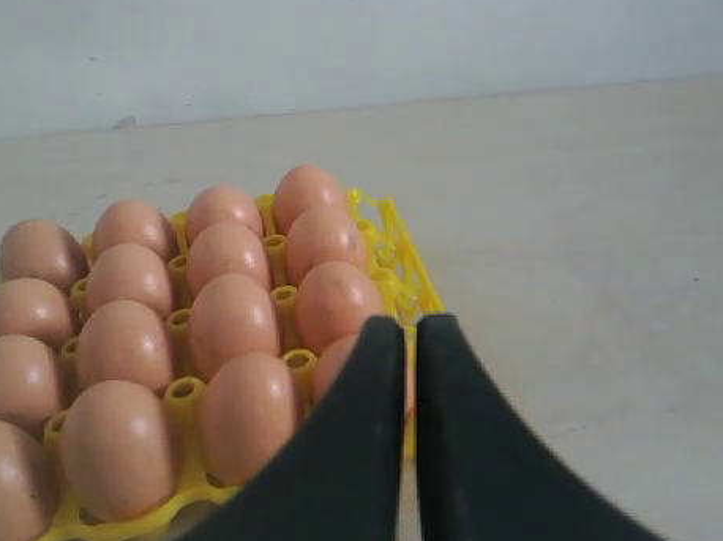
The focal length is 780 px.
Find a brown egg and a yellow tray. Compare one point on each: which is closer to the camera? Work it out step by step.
Brown egg: at (122, 462), depth ≈ 28.4 cm
Yellow tray: at (398, 289), depth ≈ 40.3 cm
Depths: 28.4 < 40.3
Closer: brown egg
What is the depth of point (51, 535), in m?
0.287
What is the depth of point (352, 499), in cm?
7.1
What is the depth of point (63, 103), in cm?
68.9
